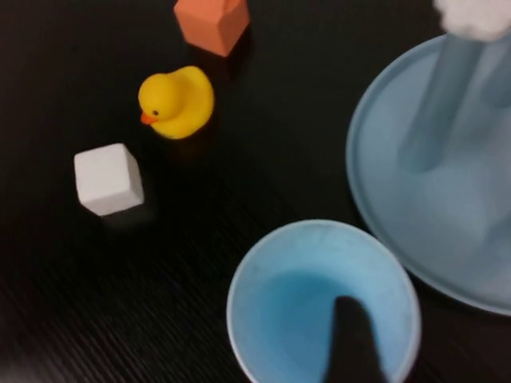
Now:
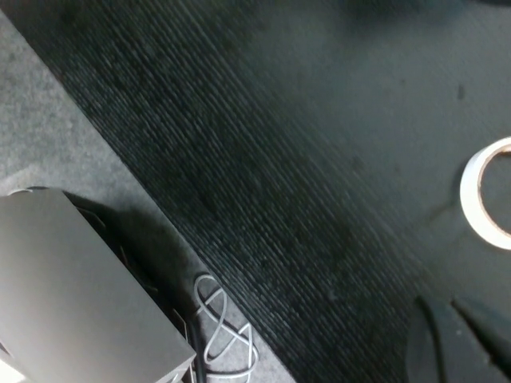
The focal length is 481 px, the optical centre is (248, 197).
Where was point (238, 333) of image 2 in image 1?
out of view
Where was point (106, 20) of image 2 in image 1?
out of view
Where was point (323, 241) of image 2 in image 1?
out of view
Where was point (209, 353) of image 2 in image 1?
out of view
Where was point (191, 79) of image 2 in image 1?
out of view
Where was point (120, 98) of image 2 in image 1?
out of view
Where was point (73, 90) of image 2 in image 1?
out of view
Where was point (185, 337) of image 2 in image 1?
out of view
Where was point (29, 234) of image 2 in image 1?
out of view
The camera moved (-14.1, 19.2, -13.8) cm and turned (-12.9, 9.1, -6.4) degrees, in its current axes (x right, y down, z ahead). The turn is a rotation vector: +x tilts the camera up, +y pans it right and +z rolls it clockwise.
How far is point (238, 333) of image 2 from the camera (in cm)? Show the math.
Same point in image 1: out of view, so can't triangulate
Depth ~ 97.3 cm
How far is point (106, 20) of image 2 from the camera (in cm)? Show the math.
Same point in image 1: out of view, so can't triangulate
Depth ~ 42.6 cm
